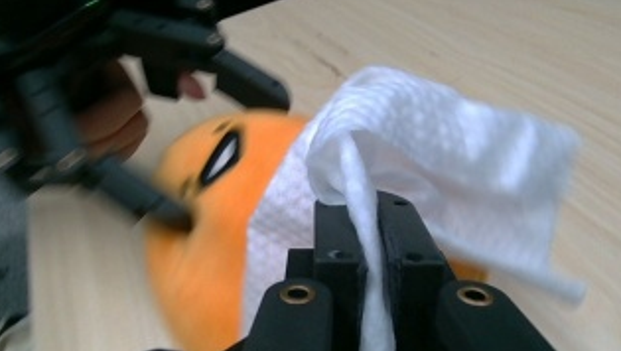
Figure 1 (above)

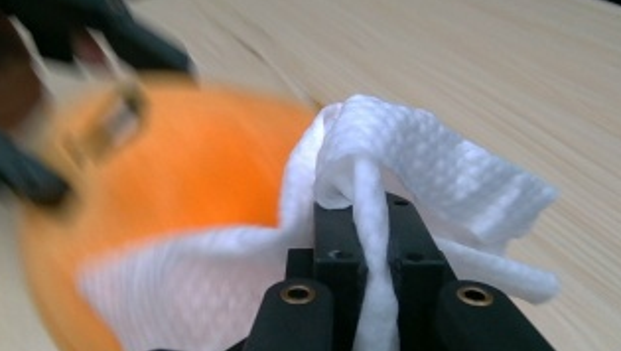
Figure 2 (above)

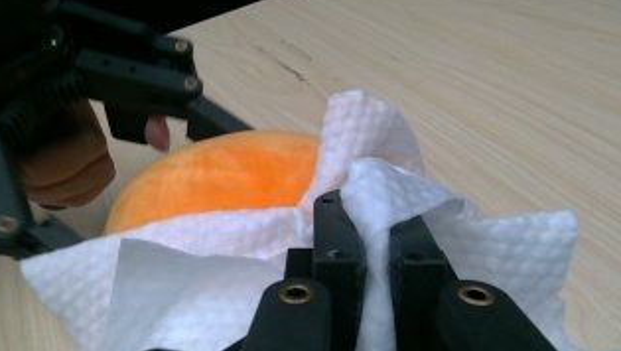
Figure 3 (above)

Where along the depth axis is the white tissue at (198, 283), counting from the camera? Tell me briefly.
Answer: Somewhere near 9.0cm.
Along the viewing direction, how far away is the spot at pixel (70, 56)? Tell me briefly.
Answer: I'd estimate 18.0cm.
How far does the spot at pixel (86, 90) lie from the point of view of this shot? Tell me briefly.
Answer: 18.0cm.
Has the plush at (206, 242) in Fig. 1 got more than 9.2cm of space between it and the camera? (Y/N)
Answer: Y
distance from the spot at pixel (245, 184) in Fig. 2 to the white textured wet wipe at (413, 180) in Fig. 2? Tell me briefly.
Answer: Roughly 4.4cm.
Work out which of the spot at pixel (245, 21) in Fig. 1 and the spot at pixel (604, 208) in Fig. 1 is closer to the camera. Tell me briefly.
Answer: The spot at pixel (604, 208) in Fig. 1 is closer.
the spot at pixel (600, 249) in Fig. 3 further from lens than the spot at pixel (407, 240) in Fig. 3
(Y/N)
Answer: Y
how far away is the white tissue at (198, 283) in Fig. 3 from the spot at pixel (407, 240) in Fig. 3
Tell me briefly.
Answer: About 4.5cm, straight-line.
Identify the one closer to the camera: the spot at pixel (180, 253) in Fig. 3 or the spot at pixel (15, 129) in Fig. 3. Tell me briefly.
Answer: The spot at pixel (180, 253) in Fig. 3 is nearer the lens.
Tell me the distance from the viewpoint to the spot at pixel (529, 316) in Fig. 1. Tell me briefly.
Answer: It's 19.2cm away.
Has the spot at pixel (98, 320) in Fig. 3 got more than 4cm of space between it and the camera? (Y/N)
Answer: Y
